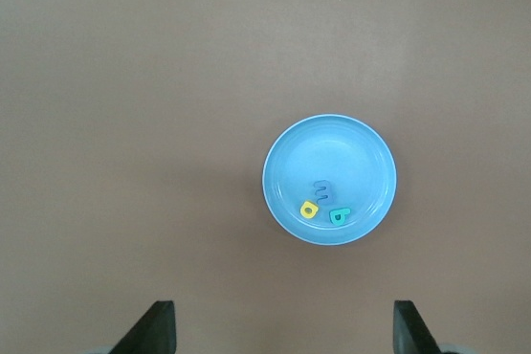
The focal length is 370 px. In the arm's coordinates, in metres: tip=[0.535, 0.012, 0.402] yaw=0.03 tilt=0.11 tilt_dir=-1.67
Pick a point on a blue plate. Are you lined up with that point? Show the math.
Blue plate: pixel (328, 179)
Where the gripper would land: (306, 156)
Gap right in the image ≈ 0.034 m
Gap up in the image ≈ -0.035 m
Image right, in the arm's axes = (cos(yaw), sin(yaw)) = (cos(0.03), sin(0.03)) = (1.000, 0.030)
Image up, in the arm's axes = (-sin(yaw), cos(yaw)) = (-0.030, 1.000)
Move = gap right * image right + gap up * image up = 0.034 * (1.000, 0.030) + (-0.035) * (-0.030, 1.000) = (0.035, -0.034) m
New position = tip + move = (0.535, 0.012) + (0.035, -0.034) = (0.570, -0.022) m
Distance to move = sqrt(0.035^2 + (-0.034)^2) = 0.049 m
Lined up (within 0.02 m)? 0.049 >= 0.02, so no
